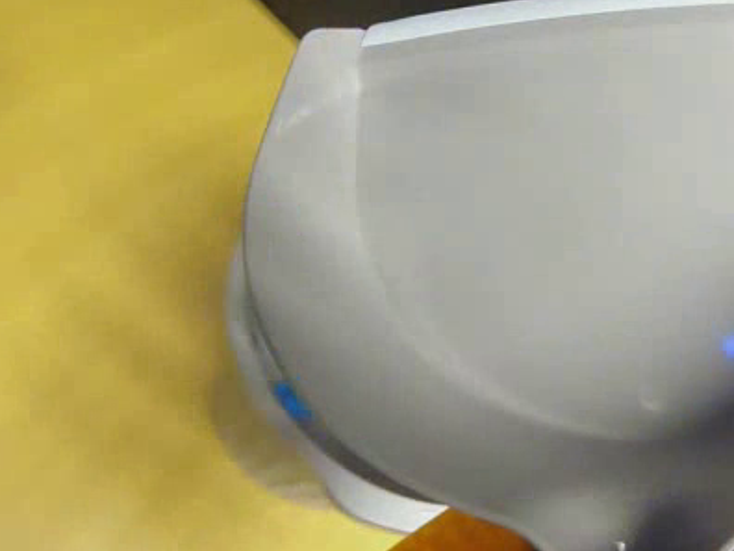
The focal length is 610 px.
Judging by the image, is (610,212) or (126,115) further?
(126,115)

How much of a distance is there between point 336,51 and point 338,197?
0.052 m

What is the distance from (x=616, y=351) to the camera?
14.1 centimetres

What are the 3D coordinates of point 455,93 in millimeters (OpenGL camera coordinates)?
(24, 61, -169)

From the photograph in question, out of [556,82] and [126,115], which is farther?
[126,115]

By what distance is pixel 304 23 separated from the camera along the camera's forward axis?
2.165ft

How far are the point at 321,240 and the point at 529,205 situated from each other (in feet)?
0.195

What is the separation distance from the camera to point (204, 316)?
1.682 feet

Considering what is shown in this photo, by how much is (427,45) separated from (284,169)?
0.208 ft

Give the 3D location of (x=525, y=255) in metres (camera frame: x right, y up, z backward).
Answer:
(0.042, 0.006, -0.155)

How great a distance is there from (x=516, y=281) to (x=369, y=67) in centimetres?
9.0

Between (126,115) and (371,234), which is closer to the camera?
(371,234)

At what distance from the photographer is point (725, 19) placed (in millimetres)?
130

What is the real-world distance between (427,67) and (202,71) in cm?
52.4

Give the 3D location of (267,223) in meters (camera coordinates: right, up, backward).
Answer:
(-0.027, 0.014, -0.155)

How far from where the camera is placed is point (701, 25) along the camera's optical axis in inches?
5.27

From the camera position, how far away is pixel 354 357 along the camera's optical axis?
0.491 feet

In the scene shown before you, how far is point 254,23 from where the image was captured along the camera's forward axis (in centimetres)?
68.1

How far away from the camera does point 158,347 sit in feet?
1.584

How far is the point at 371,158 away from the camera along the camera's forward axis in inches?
7.07

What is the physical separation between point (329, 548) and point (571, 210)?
1.388 ft
